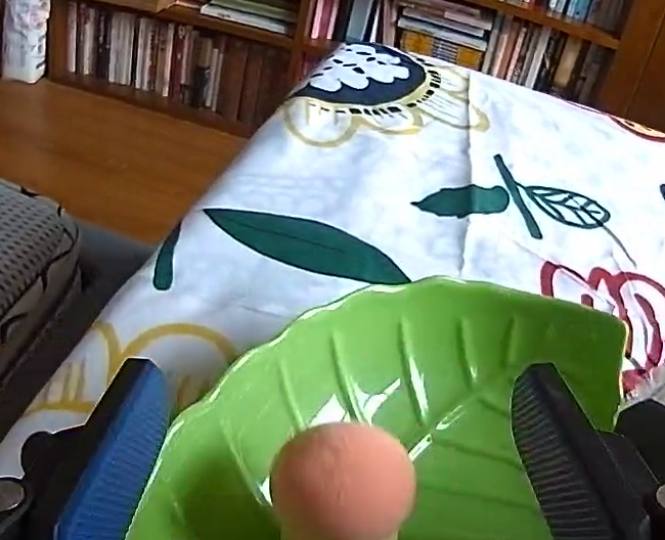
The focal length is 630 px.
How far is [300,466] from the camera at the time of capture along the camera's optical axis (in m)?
0.149

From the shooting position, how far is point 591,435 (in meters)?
0.092

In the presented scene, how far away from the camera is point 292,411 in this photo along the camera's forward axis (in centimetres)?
20.6

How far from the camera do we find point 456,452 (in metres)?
0.224

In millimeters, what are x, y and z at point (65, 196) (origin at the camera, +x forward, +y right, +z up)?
(1418, -644, 166)

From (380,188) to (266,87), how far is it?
1.453 m

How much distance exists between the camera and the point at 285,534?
16.2 centimetres

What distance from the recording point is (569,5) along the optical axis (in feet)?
4.575

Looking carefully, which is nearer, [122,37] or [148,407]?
[148,407]

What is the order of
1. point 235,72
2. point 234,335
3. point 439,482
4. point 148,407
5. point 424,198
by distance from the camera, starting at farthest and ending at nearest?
1. point 235,72
2. point 424,198
3. point 234,335
4. point 439,482
5. point 148,407

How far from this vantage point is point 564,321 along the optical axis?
9.30 inches

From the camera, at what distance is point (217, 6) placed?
5.183ft

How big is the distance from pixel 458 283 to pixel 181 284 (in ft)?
0.383

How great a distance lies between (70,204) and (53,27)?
0.725 meters

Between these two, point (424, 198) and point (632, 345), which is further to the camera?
point (424, 198)

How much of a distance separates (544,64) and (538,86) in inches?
2.44

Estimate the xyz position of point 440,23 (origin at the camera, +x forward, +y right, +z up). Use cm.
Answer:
(149.1, 27.5, 62.2)

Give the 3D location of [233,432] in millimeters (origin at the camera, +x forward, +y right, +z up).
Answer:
(183, -29, -49)

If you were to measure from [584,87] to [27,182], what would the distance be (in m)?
1.449

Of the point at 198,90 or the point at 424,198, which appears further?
the point at 198,90

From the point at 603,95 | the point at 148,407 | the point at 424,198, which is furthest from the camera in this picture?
the point at 603,95

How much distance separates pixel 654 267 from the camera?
338mm

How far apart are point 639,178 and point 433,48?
4.037 ft
